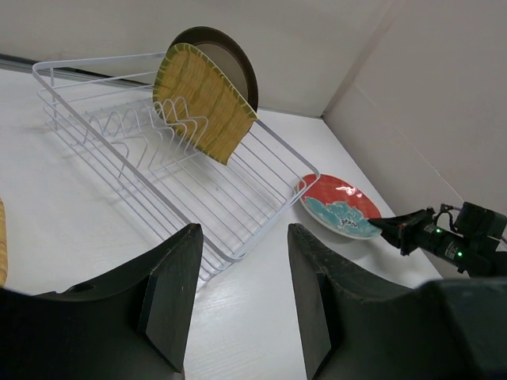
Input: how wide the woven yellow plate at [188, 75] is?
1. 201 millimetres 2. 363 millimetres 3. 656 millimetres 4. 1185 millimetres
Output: 1. 201 millimetres
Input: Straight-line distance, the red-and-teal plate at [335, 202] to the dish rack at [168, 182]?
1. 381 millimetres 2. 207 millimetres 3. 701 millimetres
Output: 1. 381 millimetres
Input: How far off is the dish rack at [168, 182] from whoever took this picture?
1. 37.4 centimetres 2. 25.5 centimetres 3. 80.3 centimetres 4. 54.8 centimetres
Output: 4. 54.8 centimetres
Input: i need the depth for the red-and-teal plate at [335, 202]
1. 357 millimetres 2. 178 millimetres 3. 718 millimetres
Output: 3. 718 millimetres
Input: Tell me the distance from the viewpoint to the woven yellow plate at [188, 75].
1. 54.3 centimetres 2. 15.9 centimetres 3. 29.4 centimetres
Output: 1. 54.3 centimetres
